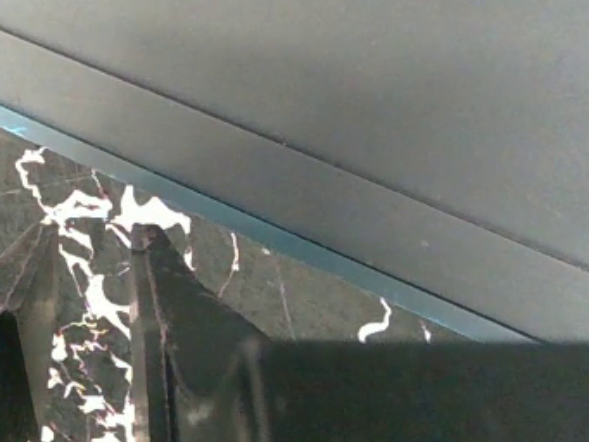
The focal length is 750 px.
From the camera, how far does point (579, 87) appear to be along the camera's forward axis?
0.119m

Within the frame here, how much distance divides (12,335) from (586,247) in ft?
0.292

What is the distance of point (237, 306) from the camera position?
202 mm

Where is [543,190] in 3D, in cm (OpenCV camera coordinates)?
(3.7, -0.5, 12.7)

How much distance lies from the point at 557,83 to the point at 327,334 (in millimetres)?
98

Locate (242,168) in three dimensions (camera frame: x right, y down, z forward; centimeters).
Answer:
(-1.0, -0.9, 13.5)

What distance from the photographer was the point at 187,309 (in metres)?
0.097

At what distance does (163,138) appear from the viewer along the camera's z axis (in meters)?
0.136

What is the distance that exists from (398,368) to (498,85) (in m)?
0.093

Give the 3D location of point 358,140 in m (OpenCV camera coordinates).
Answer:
(0.010, -0.014, 0.129)

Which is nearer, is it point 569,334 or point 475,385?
point 475,385

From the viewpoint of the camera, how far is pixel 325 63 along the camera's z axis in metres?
0.125

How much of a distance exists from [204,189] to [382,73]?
3.8 cm

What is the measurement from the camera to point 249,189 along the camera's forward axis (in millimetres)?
137

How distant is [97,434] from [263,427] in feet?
0.699

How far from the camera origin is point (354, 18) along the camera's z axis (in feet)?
0.395

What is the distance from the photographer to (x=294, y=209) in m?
0.137

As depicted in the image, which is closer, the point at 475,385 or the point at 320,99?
the point at 475,385

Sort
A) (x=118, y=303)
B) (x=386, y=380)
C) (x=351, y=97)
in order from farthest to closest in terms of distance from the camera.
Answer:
(x=118, y=303) → (x=351, y=97) → (x=386, y=380)

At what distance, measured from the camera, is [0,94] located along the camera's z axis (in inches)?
5.46

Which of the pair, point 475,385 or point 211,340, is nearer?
point 475,385

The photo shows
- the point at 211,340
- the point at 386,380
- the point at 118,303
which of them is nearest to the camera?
the point at 386,380
